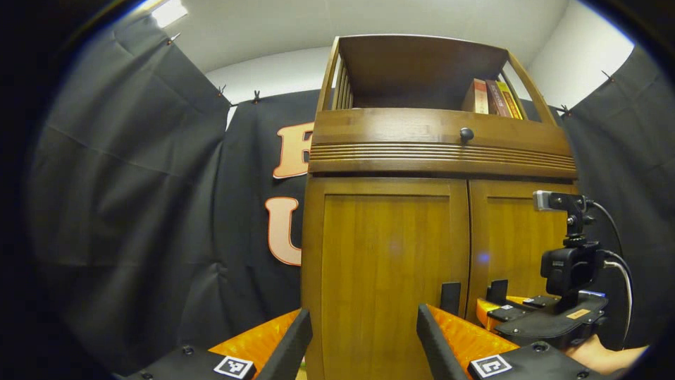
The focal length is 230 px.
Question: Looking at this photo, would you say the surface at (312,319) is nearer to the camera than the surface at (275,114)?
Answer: Yes.

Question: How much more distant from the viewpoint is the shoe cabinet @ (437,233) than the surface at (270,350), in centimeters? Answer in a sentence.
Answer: The camera's distance to the shoe cabinet @ (437,233) is greater than its distance to the surface at (270,350) by 26.9 cm.

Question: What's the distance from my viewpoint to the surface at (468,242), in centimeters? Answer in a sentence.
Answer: In camera coordinates, the surface at (468,242) has a depth of 33.5 cm.

